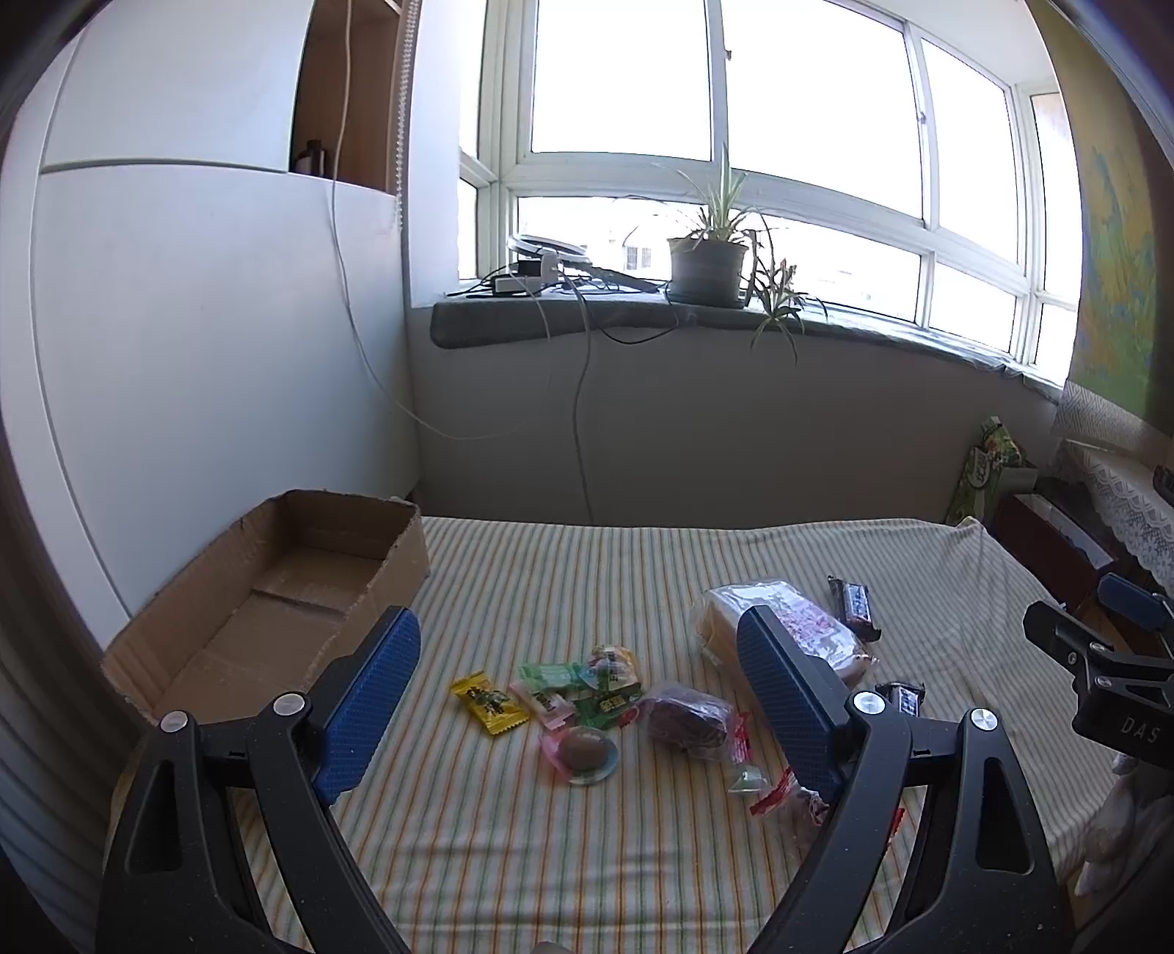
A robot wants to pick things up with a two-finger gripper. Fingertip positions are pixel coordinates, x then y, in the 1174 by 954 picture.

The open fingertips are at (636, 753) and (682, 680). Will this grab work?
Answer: Yes

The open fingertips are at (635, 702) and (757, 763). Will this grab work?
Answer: Yes

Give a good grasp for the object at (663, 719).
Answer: [[654, 771], [721, 692]]

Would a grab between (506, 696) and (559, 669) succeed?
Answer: No

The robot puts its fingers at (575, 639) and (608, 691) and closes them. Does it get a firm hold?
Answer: No

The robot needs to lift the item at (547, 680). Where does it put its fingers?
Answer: [[522, 652], [547, 718]]

